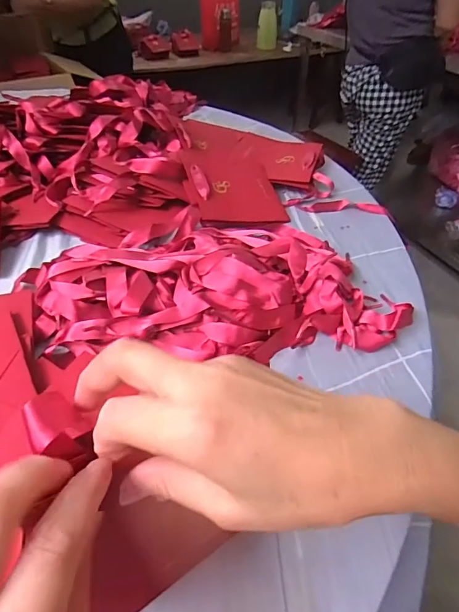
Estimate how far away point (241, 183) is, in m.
0.593
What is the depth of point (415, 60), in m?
1.298
